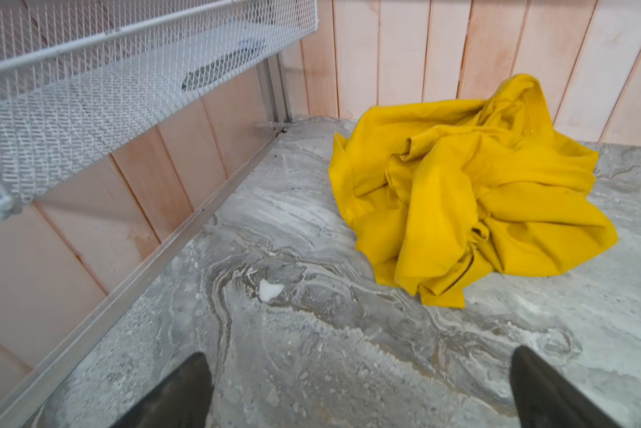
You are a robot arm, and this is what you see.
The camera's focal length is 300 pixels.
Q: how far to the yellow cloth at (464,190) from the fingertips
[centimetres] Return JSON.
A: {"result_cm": 15.1}
